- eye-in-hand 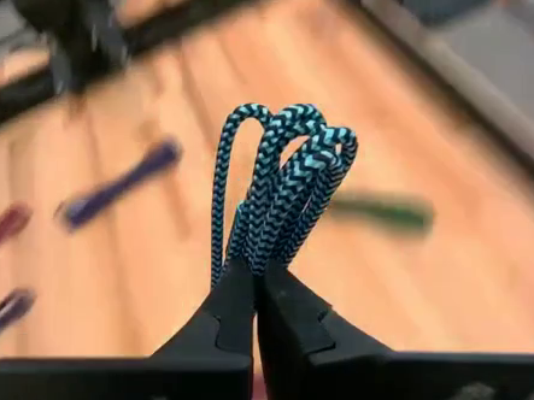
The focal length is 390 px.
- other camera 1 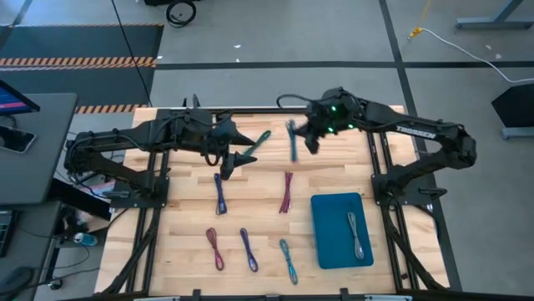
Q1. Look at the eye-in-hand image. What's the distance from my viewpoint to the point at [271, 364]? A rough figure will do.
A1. 8 centimeters

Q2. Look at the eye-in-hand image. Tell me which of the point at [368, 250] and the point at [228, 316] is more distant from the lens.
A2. the point at [368, 250]

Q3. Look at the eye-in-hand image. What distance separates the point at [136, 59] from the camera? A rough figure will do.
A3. 58 centimeters

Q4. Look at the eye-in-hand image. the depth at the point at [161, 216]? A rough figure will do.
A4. 43 centimeters

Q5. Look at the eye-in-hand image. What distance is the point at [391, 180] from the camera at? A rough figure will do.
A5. 41 centimeters

